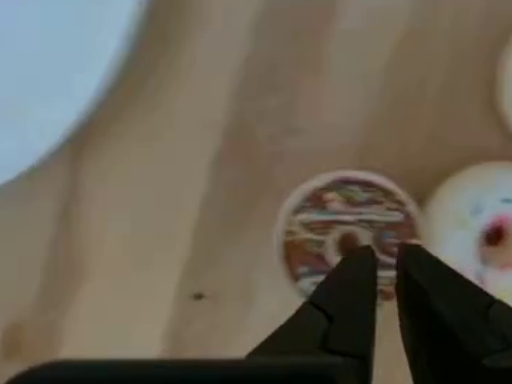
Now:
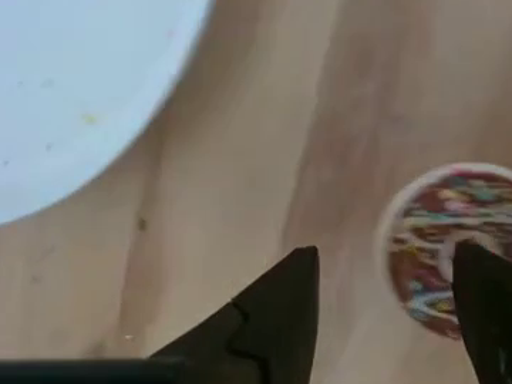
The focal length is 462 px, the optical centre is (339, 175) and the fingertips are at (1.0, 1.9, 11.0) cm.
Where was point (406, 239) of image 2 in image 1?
[295, 231]
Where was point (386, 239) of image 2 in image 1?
[282, 231]
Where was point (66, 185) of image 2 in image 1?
out of view
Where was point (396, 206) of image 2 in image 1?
[290, 205]
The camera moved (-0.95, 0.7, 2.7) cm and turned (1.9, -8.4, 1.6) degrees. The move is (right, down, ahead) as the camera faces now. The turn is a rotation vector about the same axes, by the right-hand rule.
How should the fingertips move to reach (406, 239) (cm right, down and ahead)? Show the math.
In image 1: (295, 231)
Lens distortion: small
With the camera's turn undone = (295, 231) rotated by (-1.9, 8.4, -1.6) degrees = (365, 247)
Parallax in x = 365 - 406 = -41 px
Pixels from centre = 365 - 339 = 26 px
Depth = (focal length * move right - pixels from centre * move ahead) / parallax = (462 * (-0.95) - 26 * 2.7) / (-41) = (-438.9 - 70.2) / (-41) = -509.1 / (-41) = 12.4 cm
Right of the camera = (x - centre x) * depth / focal length = (406 - 339) * 12.4 / 462 = 1.8 cm
Down from the camera = (y - centre y) * depth / focal length = (239 - 175) * 12.4 / 462 = 1.7 cm
Offset = (right, down, depth) - fingertips = (1.8, 1.7, 12.4) - (1.0, 1.9, 11.0) = (0.8, -0.2, 1.4) cm
Between the fingers? maybe
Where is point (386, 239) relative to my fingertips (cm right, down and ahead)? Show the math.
In image 1: (282, 231)
Lens distortion: small
With the camera's turn undone = (282, 231) rotated by (-1.9, 8.4, -1.6) degrees = (352, 247)
Parallax in x = 352 - 386 = -34 px
Pixels from centre = 352 - 339 = 13 px
Depth = (focal length * move right - pixels from centre * move ahead) / parallax = (462 * (-0.95) - 13 * 2.7) / (-34) = (-438.9 - 35.1) / (-34) = -474 / (-34) = 13.9 cm
Right of the camera = (x - centre x) * depth / focal length = (386 - 339) * 13.9 / 462 = 1.4 cm
Down from the camera = (y - centre y) * depth / focal length = (239 - 175) * 13.9 / 462 = 1.9 cm
Offset = (right, down, depth) - fingertips = (1.4, 1.9, 13.9) - (1.0, 1.9, 11.0) = (0.4, 0.0, 2.9) cm
Between the fingers? no
